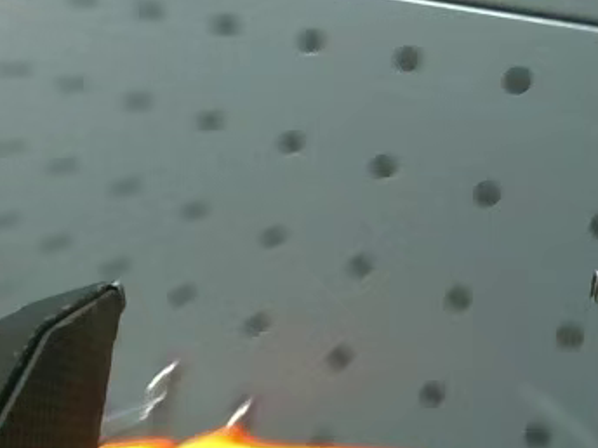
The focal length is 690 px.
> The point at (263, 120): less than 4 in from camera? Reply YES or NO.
NO
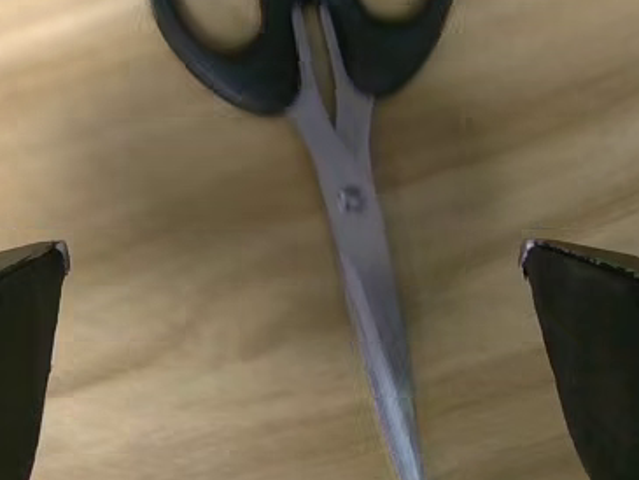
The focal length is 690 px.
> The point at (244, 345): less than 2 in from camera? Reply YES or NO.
NO
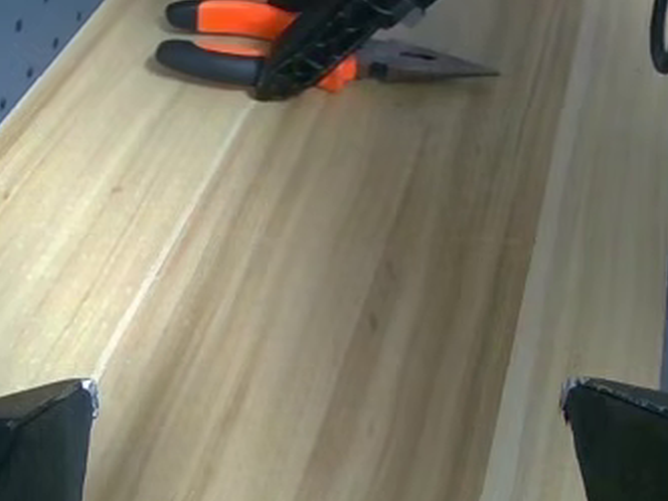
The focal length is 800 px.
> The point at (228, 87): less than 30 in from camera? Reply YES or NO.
YES
